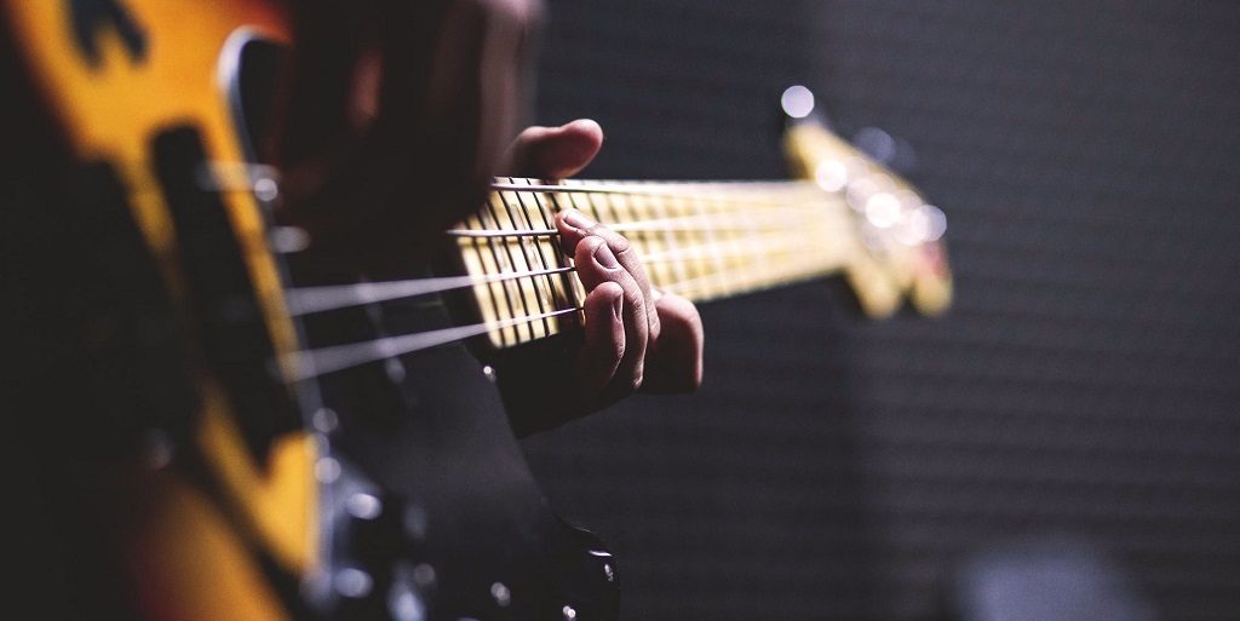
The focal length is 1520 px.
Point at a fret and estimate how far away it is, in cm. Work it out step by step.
Position in the image: (530, 263)
Endpoints: (514, 193), (539, 334)
Size in pixels = sqrt((539 - 514)^2 + (334 - 193)^2) = 143 px
True size: about 5.4 cm
Distance from the camera = focal length * true size / size in pixels = 1520 * 5.4 / 143 = 57.4 cm
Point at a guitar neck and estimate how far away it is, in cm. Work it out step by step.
Position in the image: (661, 235)
Endpoints: (464, 260), (855, 223)
Size in pixels = sqrt((855 - 464)^2 + (260 - 223)^2) = 393 px
True size: about 17.7 cm
Distance from the camera = focal length * true size / size in pixels = 1520 * 17.7 / 393 = 68.5 cm
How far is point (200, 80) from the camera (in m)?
0.442
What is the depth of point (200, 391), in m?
0.420
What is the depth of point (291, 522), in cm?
43.4
